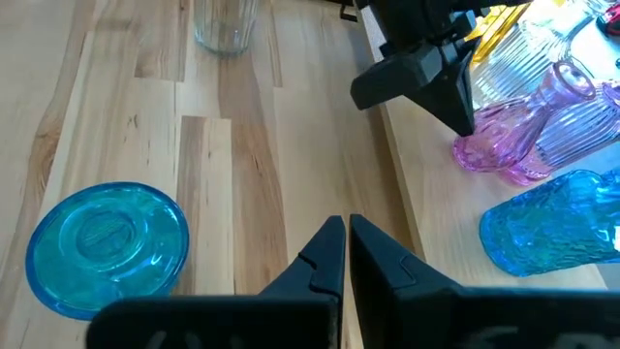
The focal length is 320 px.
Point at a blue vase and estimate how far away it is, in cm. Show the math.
Pixel: (549, 231)
Endpoints: (546, 183), (562, 268)
Size in pixels = √((562 - 546)² + (268 - 183)²) = 86 px
Actual size ≈ 6.7 cm
Distance from the camera = focal length · actual size / size in pixels = 320 · 6.7 / 86 = 24.9 cm
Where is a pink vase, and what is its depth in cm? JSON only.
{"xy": [511, 121], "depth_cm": 27.1}
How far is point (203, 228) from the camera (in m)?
0.25
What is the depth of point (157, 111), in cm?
28.5
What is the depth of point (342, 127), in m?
0.35
